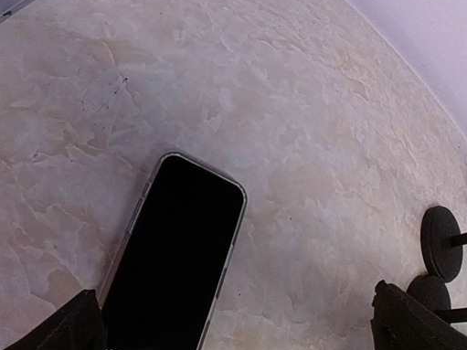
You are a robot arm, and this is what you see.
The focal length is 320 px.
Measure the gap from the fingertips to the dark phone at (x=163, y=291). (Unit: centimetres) 12.0
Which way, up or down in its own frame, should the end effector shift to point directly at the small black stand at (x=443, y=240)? down
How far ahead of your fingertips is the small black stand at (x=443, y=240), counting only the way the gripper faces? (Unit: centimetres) 21.0
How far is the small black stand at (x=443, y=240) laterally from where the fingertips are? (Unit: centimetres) 28.7 to the right
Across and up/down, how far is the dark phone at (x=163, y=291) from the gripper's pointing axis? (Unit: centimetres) 4.8 to the left and 8.3 down
